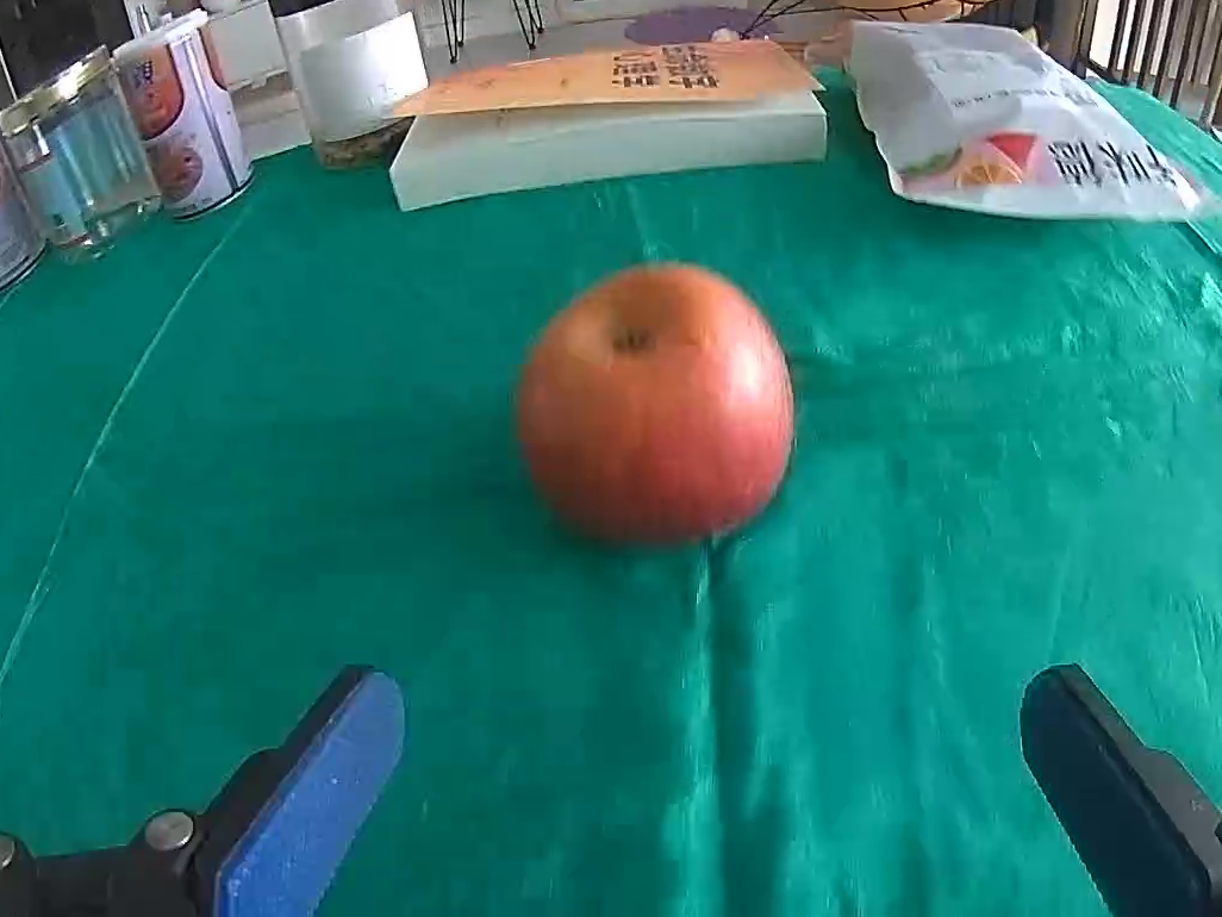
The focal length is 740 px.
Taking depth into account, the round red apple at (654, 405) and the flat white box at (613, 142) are 21 centimeters apart.
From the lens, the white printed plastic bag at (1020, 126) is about 27 centimeters away.
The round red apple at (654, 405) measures 6 centimeters across.
